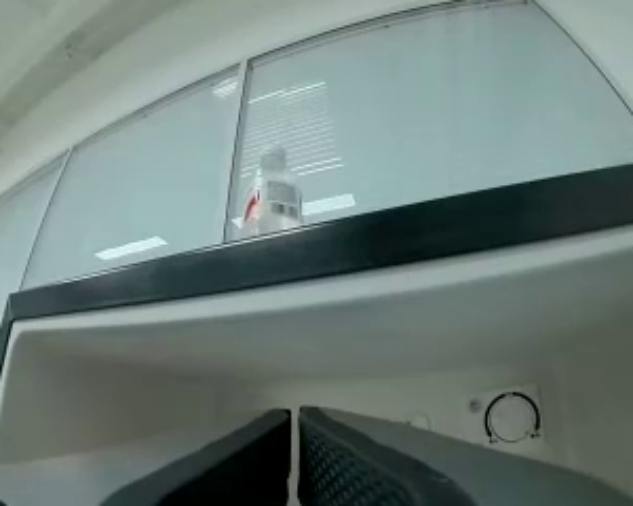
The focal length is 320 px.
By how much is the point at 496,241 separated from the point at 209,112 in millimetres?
1160

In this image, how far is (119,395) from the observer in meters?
0.212

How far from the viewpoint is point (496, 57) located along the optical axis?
2.494ft

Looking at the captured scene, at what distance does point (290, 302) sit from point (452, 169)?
2.225 feet

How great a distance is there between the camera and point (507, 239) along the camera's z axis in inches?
3.40

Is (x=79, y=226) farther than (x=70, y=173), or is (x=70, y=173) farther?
(x=70, y=173)

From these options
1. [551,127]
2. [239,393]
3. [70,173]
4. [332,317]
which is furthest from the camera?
[70,173]

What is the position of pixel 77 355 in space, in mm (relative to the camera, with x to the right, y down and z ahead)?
(-163, 71, 179)

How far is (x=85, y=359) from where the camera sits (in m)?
0.187

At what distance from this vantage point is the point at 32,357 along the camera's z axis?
0.525ft

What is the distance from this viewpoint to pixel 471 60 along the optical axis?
0.782 metres

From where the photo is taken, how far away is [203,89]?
3.716ft

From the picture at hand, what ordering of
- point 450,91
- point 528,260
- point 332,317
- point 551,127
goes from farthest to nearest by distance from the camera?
point 450,91
point 551,127
point 332,317
point 528,260

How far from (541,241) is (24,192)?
7.523ft

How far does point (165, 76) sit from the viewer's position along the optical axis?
128.5cm

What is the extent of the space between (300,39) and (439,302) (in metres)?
1.244

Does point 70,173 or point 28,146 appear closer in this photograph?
point 70,173

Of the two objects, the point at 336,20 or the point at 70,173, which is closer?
the point at 336,20

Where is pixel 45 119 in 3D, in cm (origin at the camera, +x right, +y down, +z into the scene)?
(-202.3, -101.1, 181.4)

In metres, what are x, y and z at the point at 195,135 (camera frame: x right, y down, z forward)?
(-0.415, -0.404, 1.009)

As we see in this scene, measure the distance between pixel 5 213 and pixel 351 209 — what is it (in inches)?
85.20

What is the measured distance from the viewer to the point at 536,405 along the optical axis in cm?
22.2

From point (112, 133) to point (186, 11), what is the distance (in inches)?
41.00
